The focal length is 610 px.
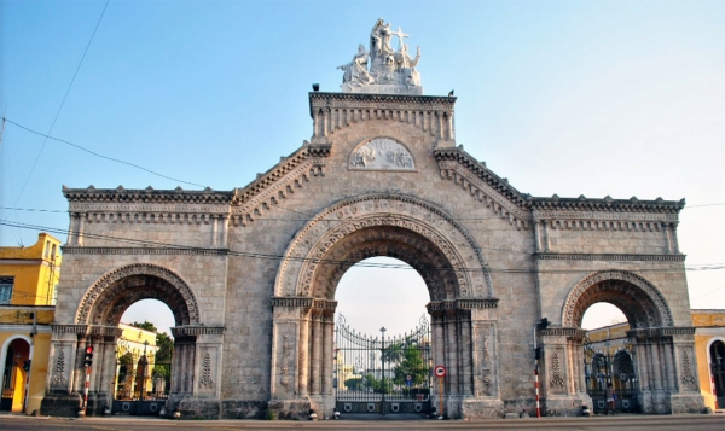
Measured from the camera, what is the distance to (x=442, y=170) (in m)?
25.5

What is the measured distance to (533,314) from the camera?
2414 cm

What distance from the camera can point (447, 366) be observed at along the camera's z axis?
24438mm

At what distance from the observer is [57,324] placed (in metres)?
22.8

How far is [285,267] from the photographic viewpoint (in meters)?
23.9

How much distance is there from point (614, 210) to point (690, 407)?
8.08m

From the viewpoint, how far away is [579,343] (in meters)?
24.5

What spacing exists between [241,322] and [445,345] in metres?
8.23

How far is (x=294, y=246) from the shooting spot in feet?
79.3

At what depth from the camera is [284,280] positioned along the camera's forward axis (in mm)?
23812

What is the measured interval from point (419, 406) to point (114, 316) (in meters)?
13.1

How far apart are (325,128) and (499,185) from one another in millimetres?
7655

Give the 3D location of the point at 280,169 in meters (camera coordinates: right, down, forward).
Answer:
(-3.35, -1.88, 25.00)

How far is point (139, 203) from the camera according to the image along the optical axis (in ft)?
78.9

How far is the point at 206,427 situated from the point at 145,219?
9259 mm

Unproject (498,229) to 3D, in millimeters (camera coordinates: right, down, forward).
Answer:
(5594, 597, 25078)

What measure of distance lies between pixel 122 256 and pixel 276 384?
7751mm

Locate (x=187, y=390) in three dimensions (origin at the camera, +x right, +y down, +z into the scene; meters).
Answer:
(-6.54, 6.56, 22.83)
